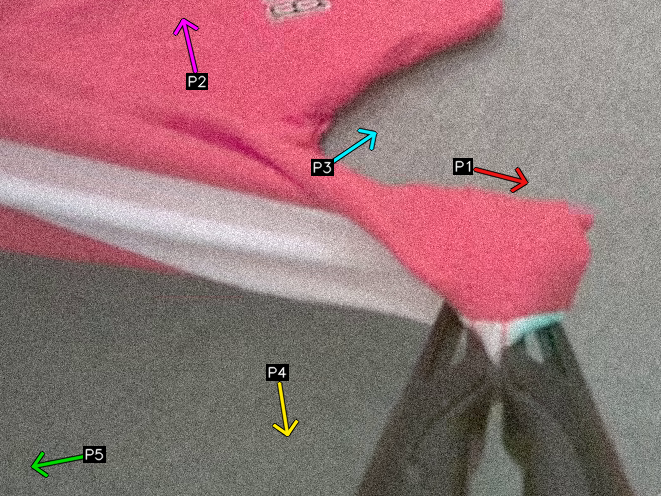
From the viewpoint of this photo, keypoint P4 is 23 cm away.
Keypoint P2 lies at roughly 29 cm from the camera.
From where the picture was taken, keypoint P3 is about 26 cm away.
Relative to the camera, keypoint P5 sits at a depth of 25 cm.
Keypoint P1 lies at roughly 24 cm from the camera.
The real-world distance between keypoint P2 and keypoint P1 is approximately 16 cm.
